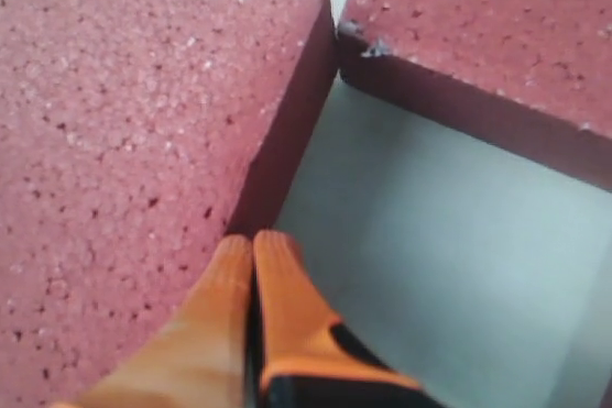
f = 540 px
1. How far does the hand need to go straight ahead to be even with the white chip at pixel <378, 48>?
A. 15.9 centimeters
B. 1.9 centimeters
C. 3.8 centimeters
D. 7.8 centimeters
C
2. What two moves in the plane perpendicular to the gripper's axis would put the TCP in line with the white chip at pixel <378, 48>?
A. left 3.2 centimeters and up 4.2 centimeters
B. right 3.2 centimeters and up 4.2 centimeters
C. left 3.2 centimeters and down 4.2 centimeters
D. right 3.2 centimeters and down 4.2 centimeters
B
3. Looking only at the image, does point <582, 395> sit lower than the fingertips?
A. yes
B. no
A
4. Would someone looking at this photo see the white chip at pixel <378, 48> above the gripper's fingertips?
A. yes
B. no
A
